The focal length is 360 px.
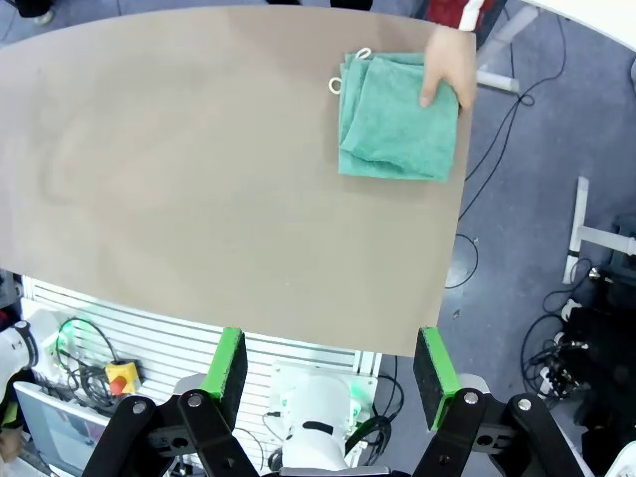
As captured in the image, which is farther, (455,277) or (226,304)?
(455,277)

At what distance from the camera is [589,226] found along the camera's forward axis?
4.524ft

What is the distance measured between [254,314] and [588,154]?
1.634 m

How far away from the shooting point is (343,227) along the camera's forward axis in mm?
602

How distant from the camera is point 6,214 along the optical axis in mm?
665

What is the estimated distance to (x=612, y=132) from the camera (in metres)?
1.296

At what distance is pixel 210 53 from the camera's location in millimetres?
577

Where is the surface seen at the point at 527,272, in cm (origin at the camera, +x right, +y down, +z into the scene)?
(94.5, 14.9, 144.7)

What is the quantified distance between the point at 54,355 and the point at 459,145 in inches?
43.54

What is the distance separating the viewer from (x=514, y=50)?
1313 mm

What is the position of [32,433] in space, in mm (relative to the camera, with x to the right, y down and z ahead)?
(-1037, 695, 870)

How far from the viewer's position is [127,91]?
0.598 meters

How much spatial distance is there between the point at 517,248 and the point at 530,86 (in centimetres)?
73.6

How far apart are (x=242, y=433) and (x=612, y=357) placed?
52.37 inches

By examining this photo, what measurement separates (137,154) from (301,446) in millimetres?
609

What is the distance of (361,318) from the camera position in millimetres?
621

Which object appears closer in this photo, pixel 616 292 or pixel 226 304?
pixel 226 304

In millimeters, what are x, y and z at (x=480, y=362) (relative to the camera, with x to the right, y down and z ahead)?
(768, 583, 1530)

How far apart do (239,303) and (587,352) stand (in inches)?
56.06

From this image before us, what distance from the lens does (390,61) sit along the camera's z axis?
0.543 metres

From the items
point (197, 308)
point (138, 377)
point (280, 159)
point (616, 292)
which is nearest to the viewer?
point (280, 159)

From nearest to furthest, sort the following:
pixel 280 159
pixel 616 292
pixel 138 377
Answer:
pixel 280 159, pixel 138 377, pixel 616 292

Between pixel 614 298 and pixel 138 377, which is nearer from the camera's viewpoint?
pixel 138 377
